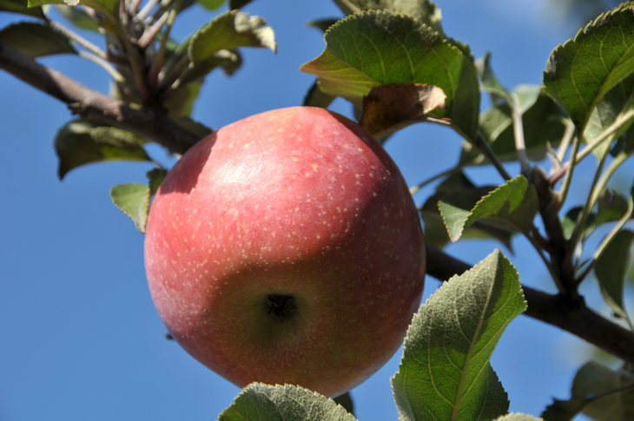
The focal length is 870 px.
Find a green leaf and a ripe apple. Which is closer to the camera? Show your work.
Green leaf: at (397, 62), depth ≈ 24.6 cm
Ripe apple: at (286, 253), depth ≈ 21.5 cm
Compare the depths: 21.5 < 24.6
Answer: ripe apple
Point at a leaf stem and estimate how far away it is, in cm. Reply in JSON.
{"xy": [589, 204], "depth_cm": 27.0}
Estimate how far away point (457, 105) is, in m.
0.259
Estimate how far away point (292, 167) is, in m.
0.222
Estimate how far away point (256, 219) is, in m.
0.216
